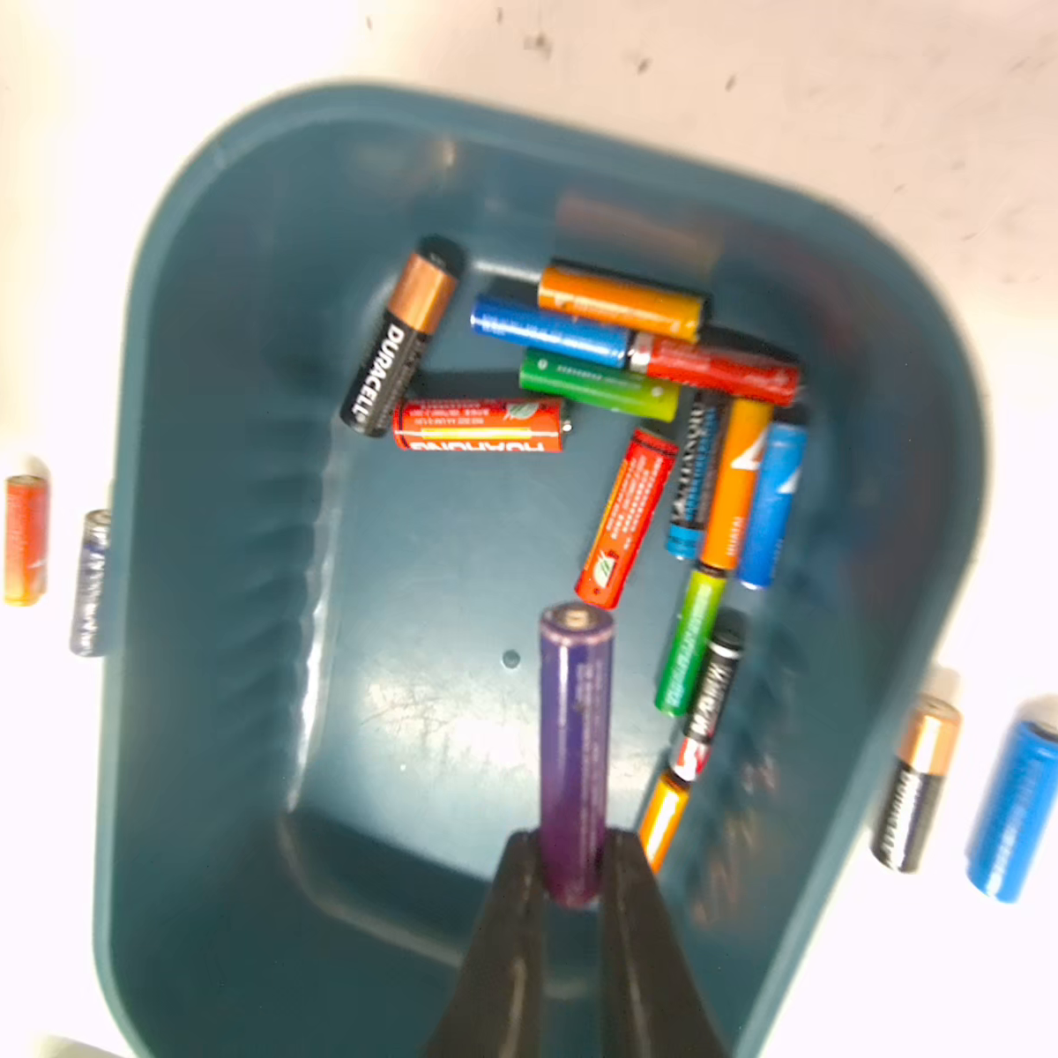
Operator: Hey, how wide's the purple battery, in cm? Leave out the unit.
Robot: 1
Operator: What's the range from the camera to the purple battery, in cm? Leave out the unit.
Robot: 8
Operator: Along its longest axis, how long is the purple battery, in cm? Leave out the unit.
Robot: 4
